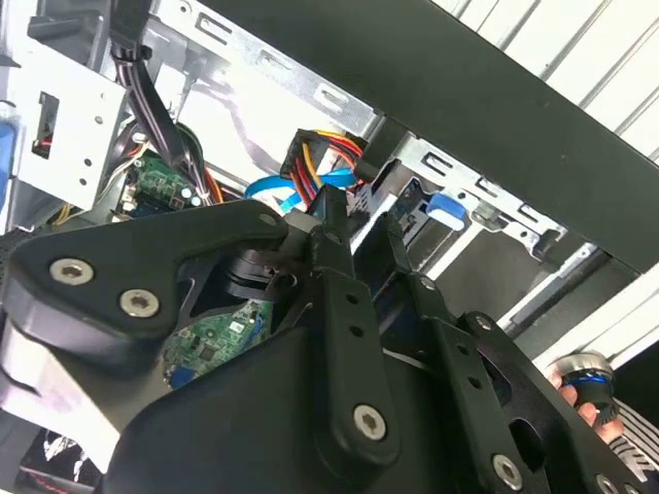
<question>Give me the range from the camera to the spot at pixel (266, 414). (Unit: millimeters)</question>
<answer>about 68 mm</answer>
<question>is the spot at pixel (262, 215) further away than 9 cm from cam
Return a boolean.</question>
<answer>true</answer>
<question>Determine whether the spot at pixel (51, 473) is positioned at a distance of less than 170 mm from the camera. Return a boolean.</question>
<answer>false</answer>
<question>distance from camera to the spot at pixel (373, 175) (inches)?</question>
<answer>about 6.2 in</answer>
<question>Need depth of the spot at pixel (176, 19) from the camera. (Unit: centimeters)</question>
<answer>about 13.2 cm</answer>
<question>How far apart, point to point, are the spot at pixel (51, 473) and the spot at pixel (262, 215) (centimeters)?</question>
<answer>about 34.5 cm</answer>
